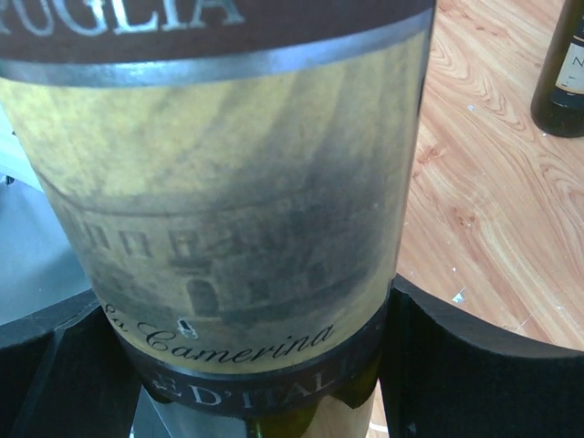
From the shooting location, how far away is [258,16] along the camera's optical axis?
0.144 ft

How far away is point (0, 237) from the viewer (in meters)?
0.59

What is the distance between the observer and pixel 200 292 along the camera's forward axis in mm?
64

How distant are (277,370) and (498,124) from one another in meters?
0.46

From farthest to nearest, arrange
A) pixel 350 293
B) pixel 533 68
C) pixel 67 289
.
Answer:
pixel 67 289
pixel 533 68
pixel 350 293

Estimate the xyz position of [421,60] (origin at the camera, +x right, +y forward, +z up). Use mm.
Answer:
(20, 61, 24)

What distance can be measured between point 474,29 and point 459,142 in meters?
0.19

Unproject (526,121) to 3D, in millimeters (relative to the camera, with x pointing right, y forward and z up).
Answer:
(261, 441, 108)

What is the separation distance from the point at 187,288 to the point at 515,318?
370 millimetres

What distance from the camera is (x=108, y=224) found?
0.06 m

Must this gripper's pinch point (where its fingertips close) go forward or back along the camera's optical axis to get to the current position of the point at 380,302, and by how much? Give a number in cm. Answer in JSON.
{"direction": "back", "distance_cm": 6.0}

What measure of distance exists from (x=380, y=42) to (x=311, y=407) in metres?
0.08

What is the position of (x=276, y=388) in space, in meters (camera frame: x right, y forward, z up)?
(-0.003, 0.082, -0.035)

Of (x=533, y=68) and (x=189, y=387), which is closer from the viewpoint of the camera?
(x=189, y=387)

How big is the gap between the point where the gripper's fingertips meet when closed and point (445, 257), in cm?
29.8

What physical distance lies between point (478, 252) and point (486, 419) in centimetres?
36.0

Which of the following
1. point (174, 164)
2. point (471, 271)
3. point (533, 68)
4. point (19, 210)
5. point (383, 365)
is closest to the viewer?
point (174, 164)

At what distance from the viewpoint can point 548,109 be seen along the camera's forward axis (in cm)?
40.2

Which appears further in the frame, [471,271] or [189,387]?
[471,271]

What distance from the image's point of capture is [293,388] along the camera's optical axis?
0.273 ft

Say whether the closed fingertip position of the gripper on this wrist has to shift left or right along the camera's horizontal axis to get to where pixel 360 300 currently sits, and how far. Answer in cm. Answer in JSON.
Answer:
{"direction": "right", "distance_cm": 2.5}

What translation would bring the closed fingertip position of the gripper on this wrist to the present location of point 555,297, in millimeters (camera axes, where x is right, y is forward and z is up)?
(245, 205, -51)

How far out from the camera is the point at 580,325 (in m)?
0.34

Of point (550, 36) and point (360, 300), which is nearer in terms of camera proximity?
point (360, 300)

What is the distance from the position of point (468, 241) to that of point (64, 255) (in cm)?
51.8

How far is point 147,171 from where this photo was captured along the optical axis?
52 mm

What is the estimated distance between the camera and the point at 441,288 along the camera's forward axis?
1.259 feet
